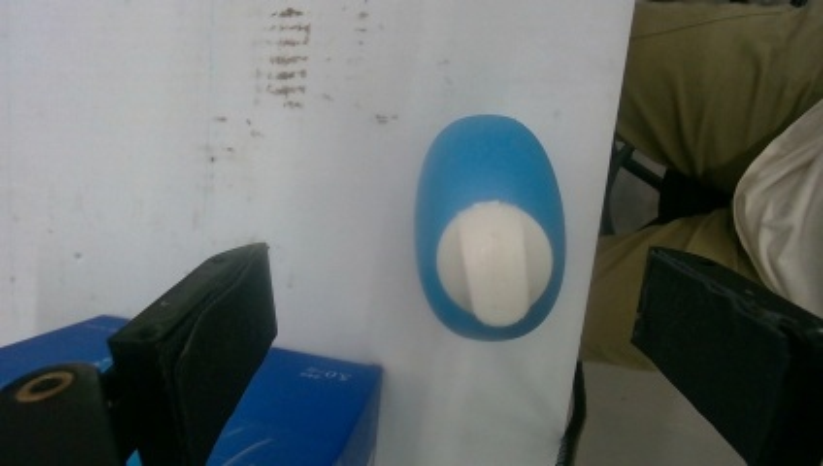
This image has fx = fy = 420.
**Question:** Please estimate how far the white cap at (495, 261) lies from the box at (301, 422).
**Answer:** approximately 7.3 inches

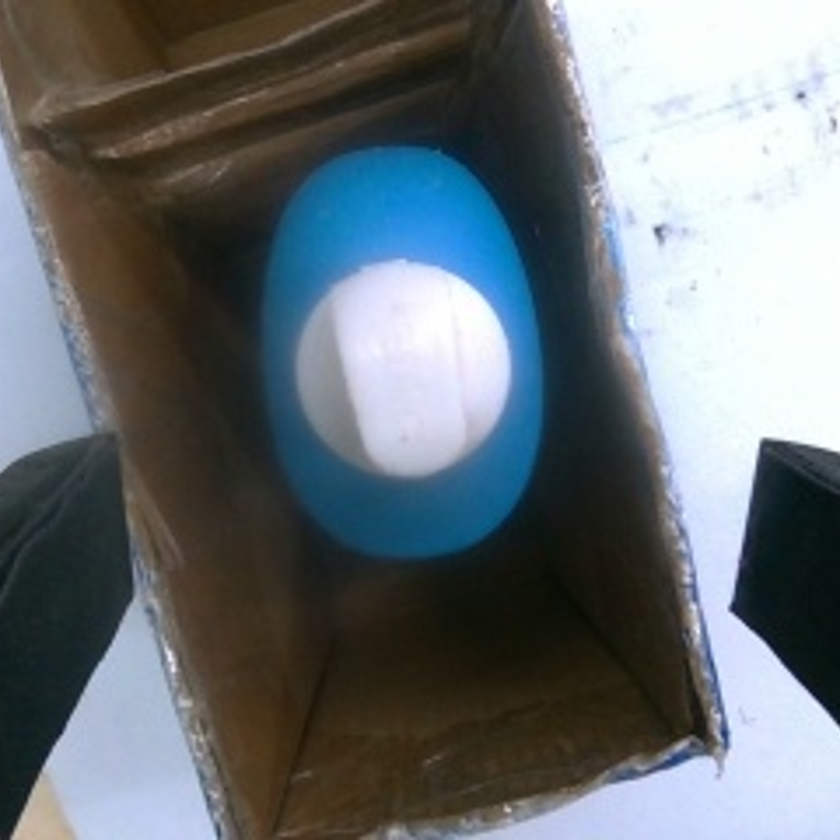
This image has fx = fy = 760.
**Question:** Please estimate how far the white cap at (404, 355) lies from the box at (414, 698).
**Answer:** approximately 5.3 inches

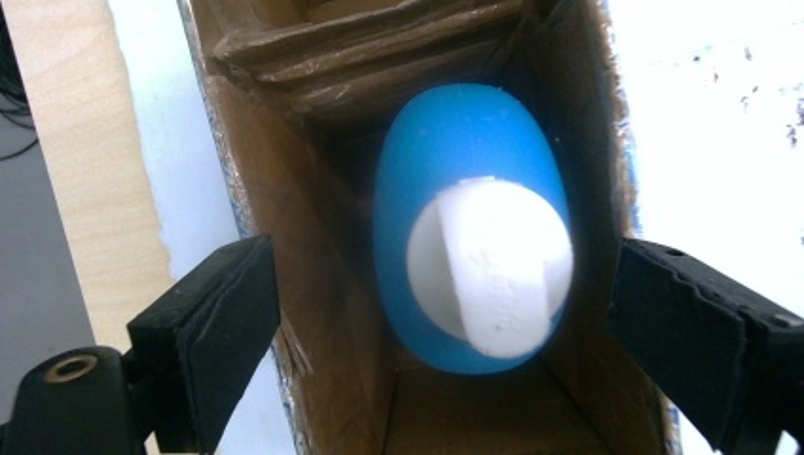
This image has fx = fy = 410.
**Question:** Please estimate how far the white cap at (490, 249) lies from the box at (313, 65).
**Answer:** approximately 4.0 inches

